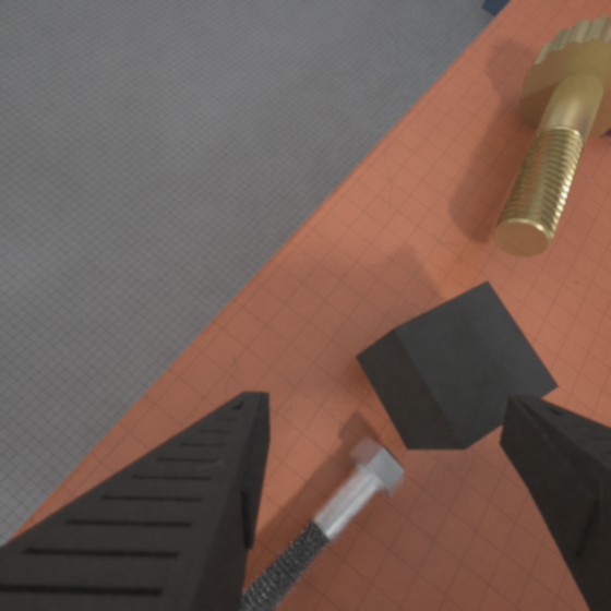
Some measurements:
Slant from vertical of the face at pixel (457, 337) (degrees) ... 90°
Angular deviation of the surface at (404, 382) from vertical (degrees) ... 0°
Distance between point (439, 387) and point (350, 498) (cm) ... 4.2 centimeters
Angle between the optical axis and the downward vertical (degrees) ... 22°
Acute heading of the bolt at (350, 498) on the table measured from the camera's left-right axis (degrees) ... 43°
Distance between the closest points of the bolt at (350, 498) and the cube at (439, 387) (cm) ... 0.9 centimeters
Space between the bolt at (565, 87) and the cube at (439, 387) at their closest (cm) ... 3.3 centimeters
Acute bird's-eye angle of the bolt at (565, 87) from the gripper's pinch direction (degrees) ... 61°
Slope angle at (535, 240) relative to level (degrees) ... 90°
